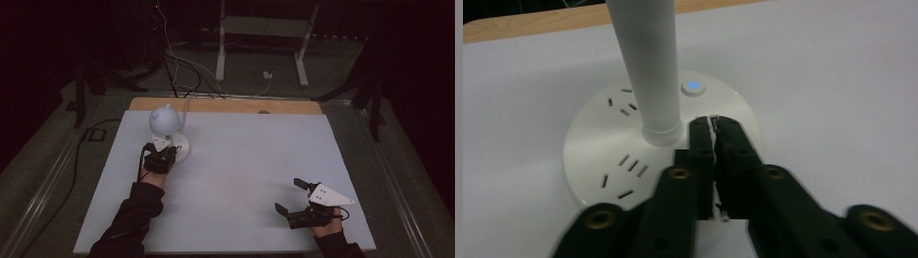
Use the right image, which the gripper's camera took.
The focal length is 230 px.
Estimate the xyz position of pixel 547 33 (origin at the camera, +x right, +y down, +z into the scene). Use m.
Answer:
(-0.157, -0.104, 0.253)

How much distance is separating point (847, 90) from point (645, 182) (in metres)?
0.189

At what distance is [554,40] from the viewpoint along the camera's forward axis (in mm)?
246

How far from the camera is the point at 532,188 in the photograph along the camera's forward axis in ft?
0.484

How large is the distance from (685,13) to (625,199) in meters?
0.239

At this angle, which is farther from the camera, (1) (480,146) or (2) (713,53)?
(2) (713,53)

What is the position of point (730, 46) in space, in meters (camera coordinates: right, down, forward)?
(0.041, -0.084, 0.238)

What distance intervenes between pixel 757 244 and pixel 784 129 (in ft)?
0.400

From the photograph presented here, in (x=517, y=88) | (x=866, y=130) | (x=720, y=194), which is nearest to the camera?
(x=720, y=194)

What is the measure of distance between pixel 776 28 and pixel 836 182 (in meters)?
0.182

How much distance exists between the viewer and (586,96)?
19.5 cm

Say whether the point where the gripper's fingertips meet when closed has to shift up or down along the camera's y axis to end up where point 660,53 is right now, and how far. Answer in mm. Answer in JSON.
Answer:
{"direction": "up", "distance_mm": 36}

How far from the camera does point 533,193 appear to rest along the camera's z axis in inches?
5.74

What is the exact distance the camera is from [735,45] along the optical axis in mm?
239

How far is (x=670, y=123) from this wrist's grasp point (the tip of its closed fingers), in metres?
0.024

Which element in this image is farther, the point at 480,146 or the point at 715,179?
the point at 480,146

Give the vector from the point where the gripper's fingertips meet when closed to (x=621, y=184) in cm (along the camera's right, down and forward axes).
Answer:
(-4.5, 2.0, 0.4)

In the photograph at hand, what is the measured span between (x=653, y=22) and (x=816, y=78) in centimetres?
18.2

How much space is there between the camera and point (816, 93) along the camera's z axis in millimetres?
199

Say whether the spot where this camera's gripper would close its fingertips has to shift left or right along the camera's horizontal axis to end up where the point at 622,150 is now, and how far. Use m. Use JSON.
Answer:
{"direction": "left", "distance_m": 0.047}

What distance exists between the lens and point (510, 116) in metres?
0.183

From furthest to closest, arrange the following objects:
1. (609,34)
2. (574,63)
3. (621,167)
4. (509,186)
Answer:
(609,34), (574,63), (509,186), (621,167)

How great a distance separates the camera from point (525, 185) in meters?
0.149

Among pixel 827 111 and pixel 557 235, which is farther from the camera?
pixel 827 111

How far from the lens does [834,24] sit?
0.264 metres

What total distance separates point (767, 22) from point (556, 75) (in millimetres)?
228

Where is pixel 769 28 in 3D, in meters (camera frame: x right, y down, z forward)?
(0.087, -0.112, 0.258)
